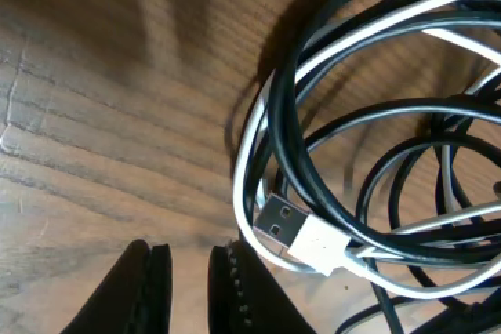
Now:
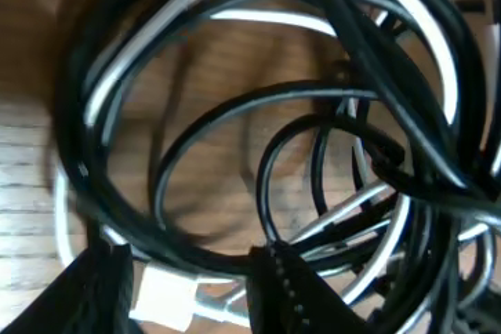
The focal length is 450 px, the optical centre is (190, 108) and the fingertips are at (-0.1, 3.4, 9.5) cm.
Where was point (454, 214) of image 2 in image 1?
out of view
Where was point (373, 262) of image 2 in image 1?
[495, 263]
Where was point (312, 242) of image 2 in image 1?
[428, 235]
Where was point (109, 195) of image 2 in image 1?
[300, 150]
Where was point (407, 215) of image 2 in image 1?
out of view
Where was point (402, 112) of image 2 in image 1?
out of view
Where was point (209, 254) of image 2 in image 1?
[356, 221]
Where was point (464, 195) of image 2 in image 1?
out of view
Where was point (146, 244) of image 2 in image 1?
[313, 199]
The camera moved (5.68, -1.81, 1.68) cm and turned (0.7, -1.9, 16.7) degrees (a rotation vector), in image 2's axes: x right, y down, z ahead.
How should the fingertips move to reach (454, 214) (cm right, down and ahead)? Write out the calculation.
Match in image 1: out of view, so can't triangulate
Depth ≈ 9.4 cm
Right of the camera = (x − centre x) × depth / focal length = (454 − 190) × 9.4 / 450 = 5.5 cm
Down from the camera = (y − centre y) × depth / focal length = (214 − 108) × 9.4 / 450 = 2.2 cm
Offset = (right, down, depth) − fingertips = (5.5, 2.2, 9.4) − (-0.1, 3.4, 9.5) = (5.6, -1.2, -0.1) cm
Between the fingers? no
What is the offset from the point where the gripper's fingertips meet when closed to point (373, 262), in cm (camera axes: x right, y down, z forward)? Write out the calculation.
Match in image 1: (495, 263)
Lens distortion: small
Corrected for the turn = (495, 263) rotated by (-0.7, 1.9, -16.7) degrees = (552, 174)
Disparity in x = 552 − 373 = 179 px
Pixels from centre = 552 − 190 = 362 px
Depth = (focal length × move right − pixels from centre × move ahead) / disparity = (450 × 5.68 − 362 × 1.68) / 179 = (2556 − 608.16) / 179 = 1947.84 / 179 = 10.9 cm
Right of the camera = (x − centre x) × depth / focal length = (373 − 190) × 10.9 / 450 = 4.4 cm
Down from the camera = (y − centre y) × depth / focal length = (262 − 108) × 10.9 / 450 = 3.7 cm
Offset = (right, down, depth) − fingertips = (4.4, 3.7, 10.9) − (-0.1, 3.4, 9.5) = (4.5, 0.3, 1.4) cm
Between the fingers? maybe
